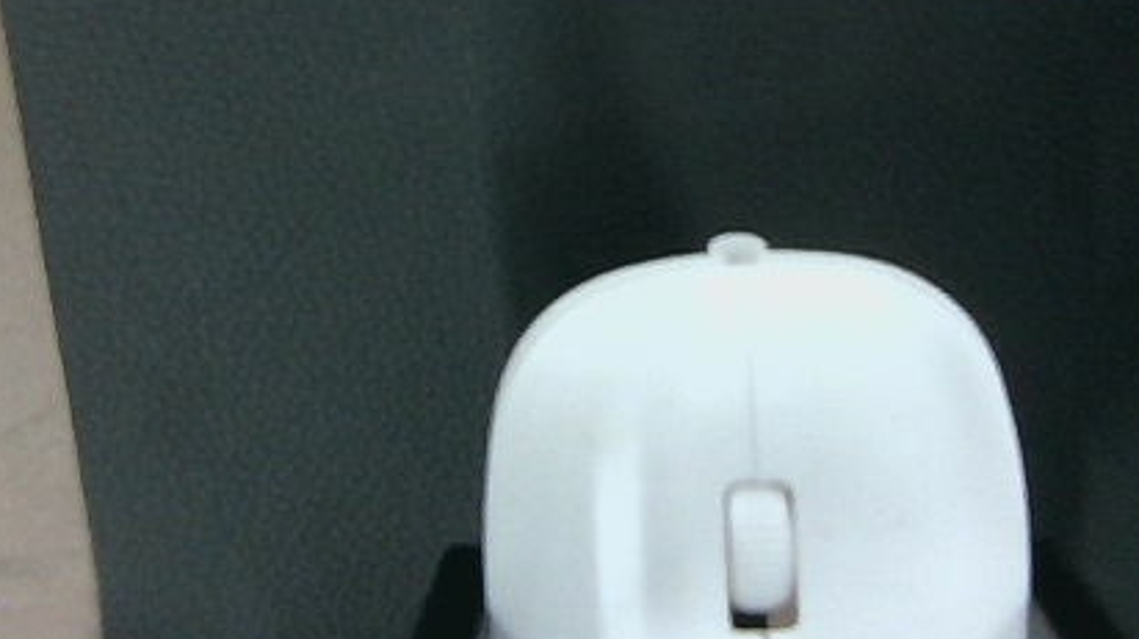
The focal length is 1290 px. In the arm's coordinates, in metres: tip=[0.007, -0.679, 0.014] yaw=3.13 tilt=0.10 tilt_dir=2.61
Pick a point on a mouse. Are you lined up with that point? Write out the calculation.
Mouse: pixel (753, 502)
Spot straight below the gripper: (747, 606)
Offset right in the picture: about -0.004 m
Offset up in the picture: about 0.026 m
Picture right, in the arm's axes = (cos(yaw), sin(yaw)) = (cos(3.13), sin(3.13)) = (-1.000, 0.012)
Picture up, in the arm's axes = (-sin(yaw), cos(yaw)) = (-0.012, -1.000)
Move = offset right * picture right + offset up * picture up = -0.004 * (-1.000, 0.012) + 0.026 * (-0.012, -1.000) = (0.004, -0.026) m
Goal = tip + move = (0.007, -0.679) + (0.004, -0.026) = (0.011, -0.705) m
Length of the move = sqrt(0.004^2 + (-0.026)^2) = 0.026 m
Lined up (within 0.02 m)? 0.026 >= 0.02, so no
